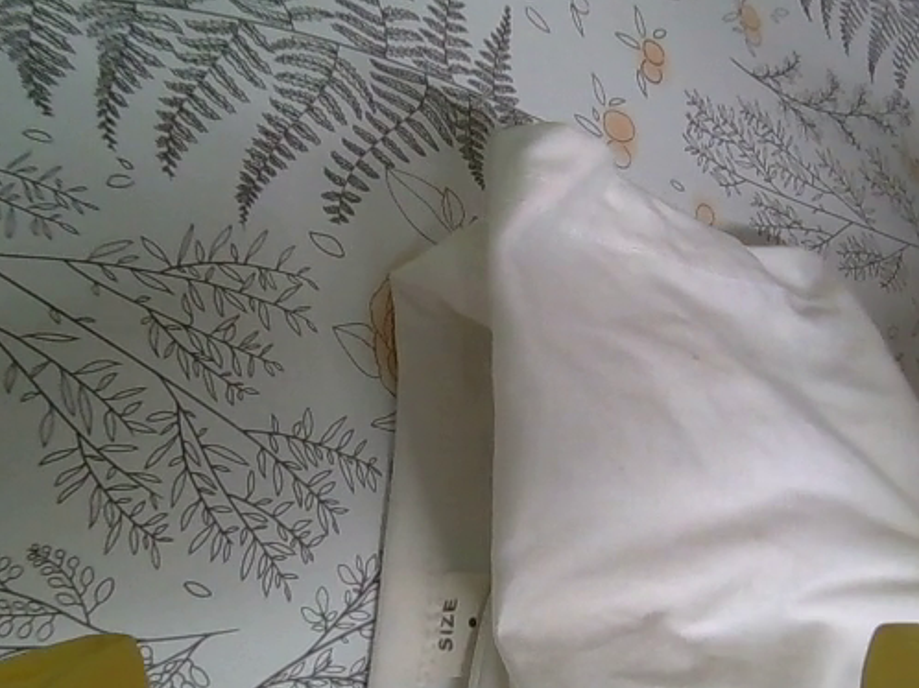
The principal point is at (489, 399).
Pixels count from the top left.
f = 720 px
With x forward, y right, z up as the camera axes, give the position of the SIZE label relative to the gripper's fingertips in cm. -> (8.3, -0.9, -1.3)
